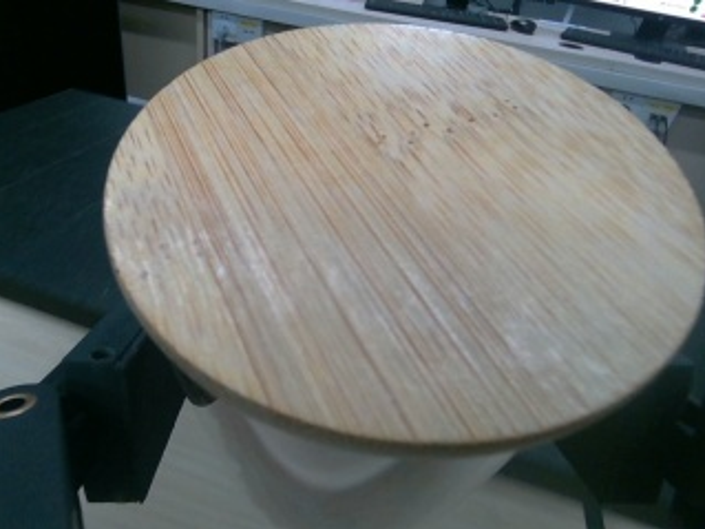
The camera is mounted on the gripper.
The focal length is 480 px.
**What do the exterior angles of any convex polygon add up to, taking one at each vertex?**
They always add up to 360 degrees.

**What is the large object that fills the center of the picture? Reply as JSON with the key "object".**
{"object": "round wooden lid"}

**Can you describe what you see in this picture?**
A round, light-brown wooden lid sits on a white container between dark gripper parts, with a desk holding keyboards and a mouse in the background.

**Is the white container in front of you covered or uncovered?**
It is covered.

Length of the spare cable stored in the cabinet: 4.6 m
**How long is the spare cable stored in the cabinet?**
4.6 m

**Estimate depth: the round bamboo lid at (405, 222).**
I'd estimate 5.7 cm.

**Kindly provide the distance between the round bamboo lid at (405, 222) and pixel (533, 310).**
It comes to 1.7 cm.

